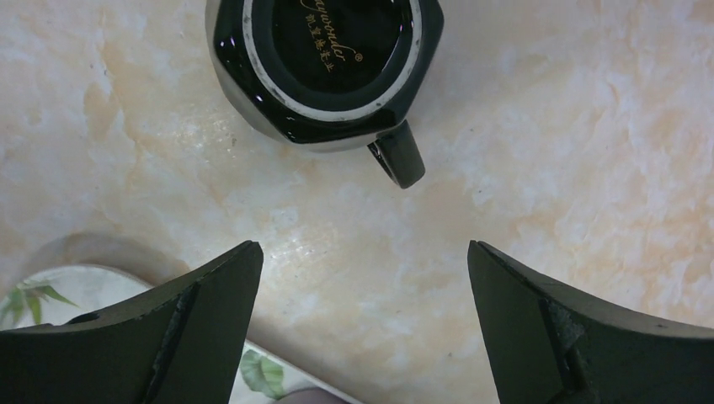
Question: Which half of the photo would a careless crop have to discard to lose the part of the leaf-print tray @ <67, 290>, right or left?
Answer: Left

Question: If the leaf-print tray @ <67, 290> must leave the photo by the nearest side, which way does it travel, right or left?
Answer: Left

